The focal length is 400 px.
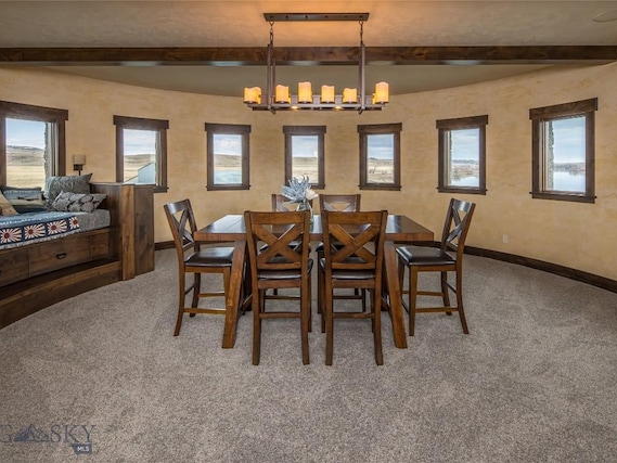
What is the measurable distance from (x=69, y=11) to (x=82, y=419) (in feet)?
10.8

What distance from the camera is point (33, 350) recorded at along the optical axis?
2.89 metres

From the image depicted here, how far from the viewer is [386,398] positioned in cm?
225

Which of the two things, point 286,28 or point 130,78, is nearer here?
point 286,28

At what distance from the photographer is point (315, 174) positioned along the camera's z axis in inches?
300

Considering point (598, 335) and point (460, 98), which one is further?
point (460, 98)

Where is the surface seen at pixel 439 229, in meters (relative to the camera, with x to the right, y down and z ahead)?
(2.20, -0.04, 6.75)

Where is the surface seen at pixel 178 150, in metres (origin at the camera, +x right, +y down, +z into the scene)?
(-2.21, -1.38, 6.89)

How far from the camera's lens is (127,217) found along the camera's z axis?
486 cm

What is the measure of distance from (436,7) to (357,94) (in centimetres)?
96

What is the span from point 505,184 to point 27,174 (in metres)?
6.60

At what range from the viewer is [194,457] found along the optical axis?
70.6 inches

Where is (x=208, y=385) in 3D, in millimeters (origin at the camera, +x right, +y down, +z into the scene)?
(-593, 917, 2412)

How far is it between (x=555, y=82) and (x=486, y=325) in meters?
3.55

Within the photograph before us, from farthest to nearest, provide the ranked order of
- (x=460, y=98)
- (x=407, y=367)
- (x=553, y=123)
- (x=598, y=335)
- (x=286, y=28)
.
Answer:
(x=460, y=98)
(x=553, y=123)
(x=286, y=28)
(x=598, y=335)
(x=407, y=367)

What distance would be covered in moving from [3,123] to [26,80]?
2.12ft

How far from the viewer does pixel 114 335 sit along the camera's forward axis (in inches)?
125

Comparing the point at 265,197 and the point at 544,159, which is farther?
the point at 265,197

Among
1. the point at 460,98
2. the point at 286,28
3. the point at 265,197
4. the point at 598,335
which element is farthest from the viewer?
the point at 265,197

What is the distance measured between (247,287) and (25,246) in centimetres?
208

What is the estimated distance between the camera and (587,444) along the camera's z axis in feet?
6.08

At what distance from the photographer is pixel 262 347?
2942 mm

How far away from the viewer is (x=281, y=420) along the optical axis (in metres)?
2.06
